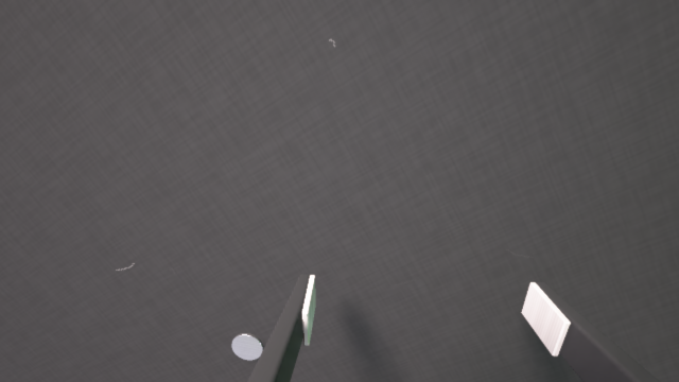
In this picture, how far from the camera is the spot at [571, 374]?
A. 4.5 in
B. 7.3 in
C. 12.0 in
B.
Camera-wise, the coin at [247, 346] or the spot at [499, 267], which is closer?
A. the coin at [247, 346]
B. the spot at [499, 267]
B.
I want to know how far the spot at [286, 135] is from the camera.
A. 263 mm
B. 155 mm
B.
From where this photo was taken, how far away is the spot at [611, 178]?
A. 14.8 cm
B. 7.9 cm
A.
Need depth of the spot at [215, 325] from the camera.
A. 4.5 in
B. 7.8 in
B.
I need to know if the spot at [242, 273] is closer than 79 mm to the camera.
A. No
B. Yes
A.
